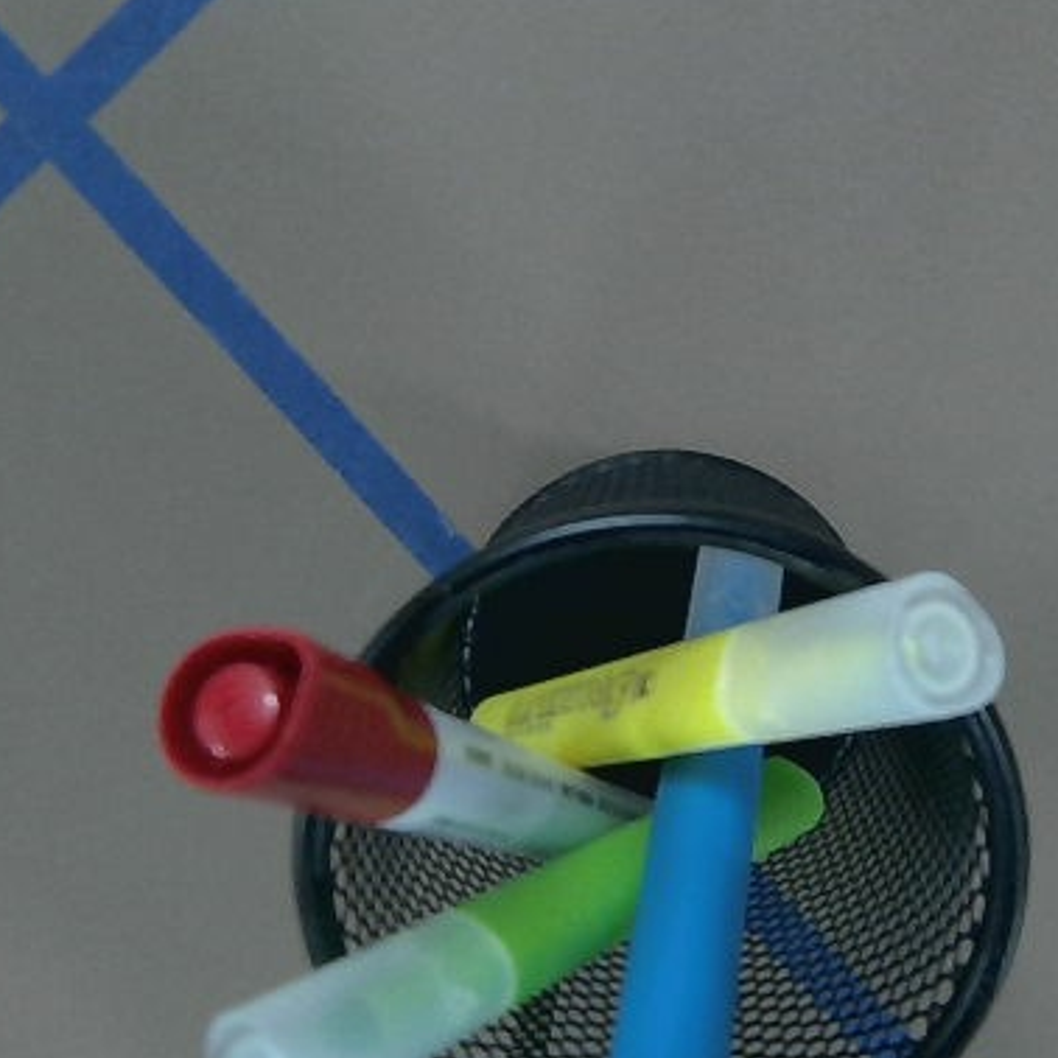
**Question:** Turn this photo 90° to the right: does the slim yellow marker pen at (899, 650) end up below or above the red cap at (267, 715)?
Options: below | above
**Answer:** below

**Question:** Suppose the robot picks up the green pen at (328, 1037), then the slim yellow marker pen at (899, 650). Which way does its hand move between the picks, right or left?
Options: right | left
**Answer:** right

